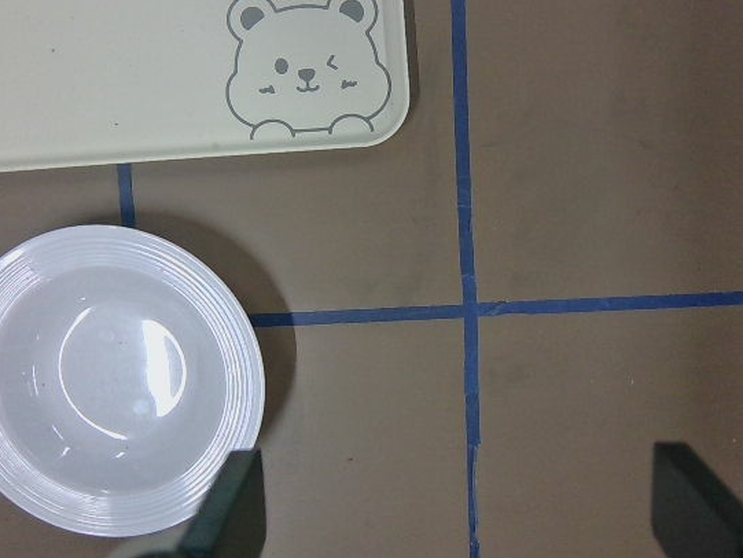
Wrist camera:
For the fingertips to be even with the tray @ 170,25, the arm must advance 30.6 cm.
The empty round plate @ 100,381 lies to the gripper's left.
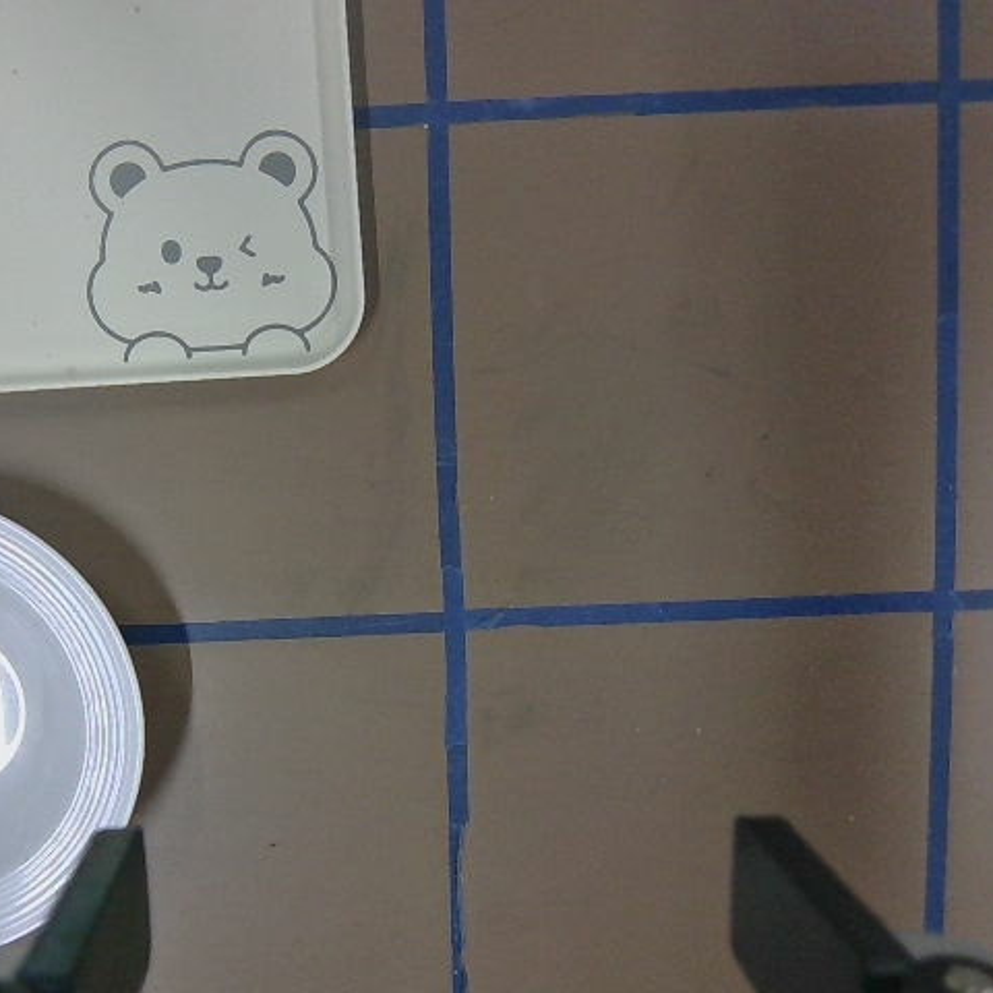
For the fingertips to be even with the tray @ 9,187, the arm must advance 30.5 cm.
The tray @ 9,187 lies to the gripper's left.
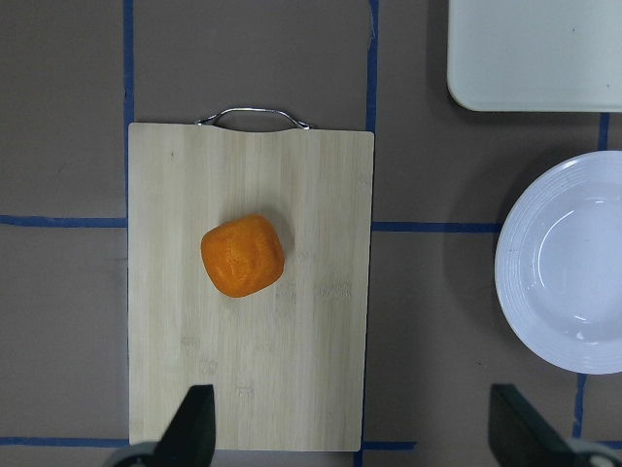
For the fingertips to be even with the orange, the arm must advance 23.0 cm.
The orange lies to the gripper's left.
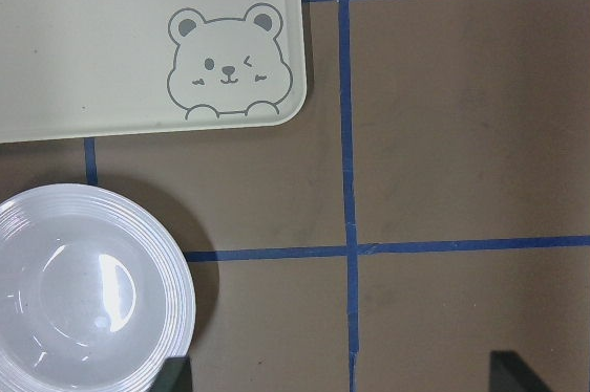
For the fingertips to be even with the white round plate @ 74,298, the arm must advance 30.6 cm.
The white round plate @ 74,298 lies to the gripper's left.
